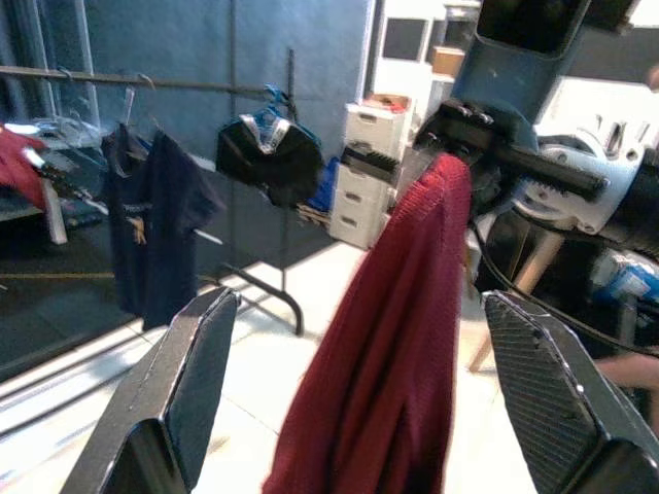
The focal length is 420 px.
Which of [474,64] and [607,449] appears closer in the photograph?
[607,449]

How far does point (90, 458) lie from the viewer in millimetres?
66

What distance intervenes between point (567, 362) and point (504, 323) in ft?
0.076

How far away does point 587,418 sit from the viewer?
6.8cm

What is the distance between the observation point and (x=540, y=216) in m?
0.298

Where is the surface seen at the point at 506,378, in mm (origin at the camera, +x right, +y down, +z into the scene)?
(40, 31, 98)

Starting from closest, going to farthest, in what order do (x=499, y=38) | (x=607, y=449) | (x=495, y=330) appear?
(x=607, y=449) < (x=495, y=330) < (x=499, y=38)

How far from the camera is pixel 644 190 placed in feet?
0.796

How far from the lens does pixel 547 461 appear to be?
3.07 inches

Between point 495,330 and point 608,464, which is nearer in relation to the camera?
point 608,464

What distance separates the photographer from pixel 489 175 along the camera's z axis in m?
0.196

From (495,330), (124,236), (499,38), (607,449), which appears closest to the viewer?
(607,449)

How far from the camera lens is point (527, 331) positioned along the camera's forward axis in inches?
3.59

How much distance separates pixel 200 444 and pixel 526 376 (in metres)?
0.067

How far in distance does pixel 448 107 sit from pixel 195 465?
7.12 inches

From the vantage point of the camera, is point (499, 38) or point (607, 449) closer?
point (607, 449)

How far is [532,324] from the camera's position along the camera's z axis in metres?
0.091

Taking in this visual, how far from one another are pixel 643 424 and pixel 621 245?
0.814 feet

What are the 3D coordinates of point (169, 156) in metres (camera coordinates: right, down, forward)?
(-0.351, -0.187, 0.892)

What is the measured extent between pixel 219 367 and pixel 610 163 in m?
0.256

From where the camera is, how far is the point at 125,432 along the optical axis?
6.5 centimetres

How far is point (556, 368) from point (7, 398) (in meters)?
1.293

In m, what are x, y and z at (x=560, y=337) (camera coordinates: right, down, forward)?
(0.046, 0.019, 0.086)
